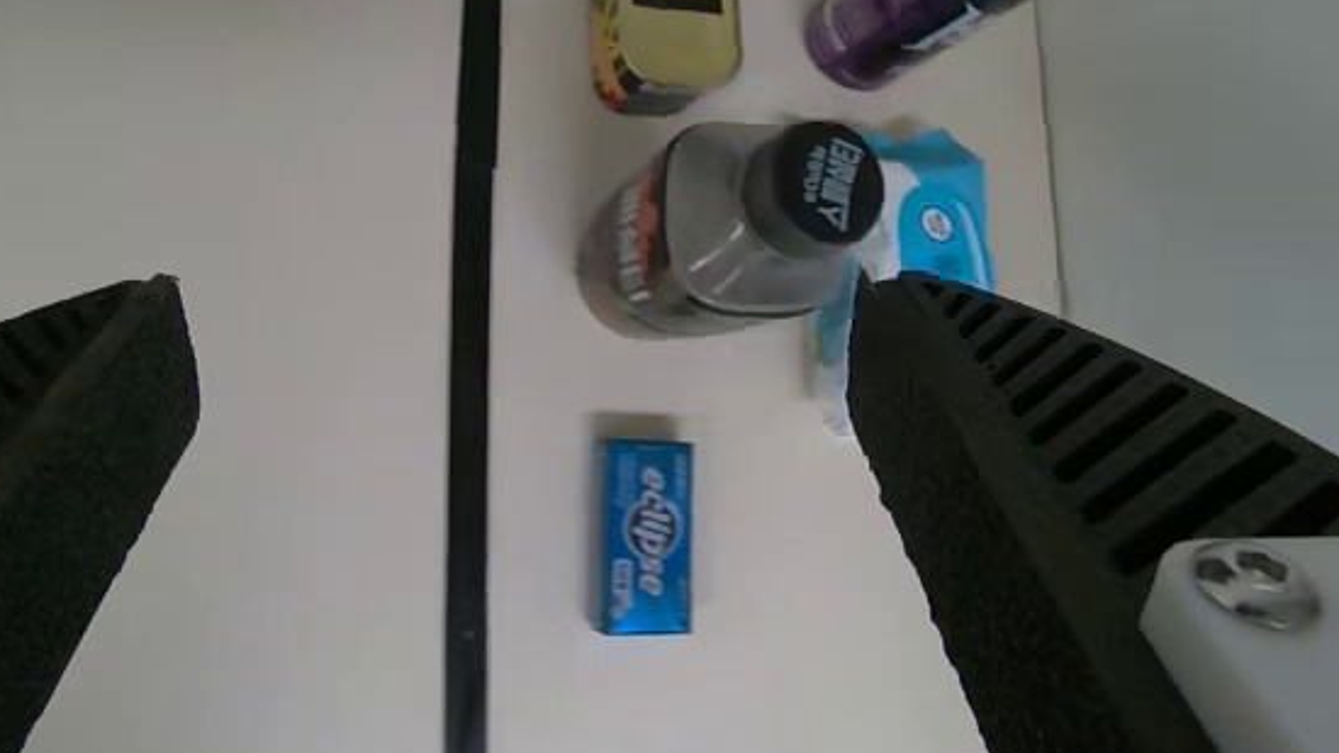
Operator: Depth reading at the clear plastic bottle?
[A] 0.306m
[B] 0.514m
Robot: A
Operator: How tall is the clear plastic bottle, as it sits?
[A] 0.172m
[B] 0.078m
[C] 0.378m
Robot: A
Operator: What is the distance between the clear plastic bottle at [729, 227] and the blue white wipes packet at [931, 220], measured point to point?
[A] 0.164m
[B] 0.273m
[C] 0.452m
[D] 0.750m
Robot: A
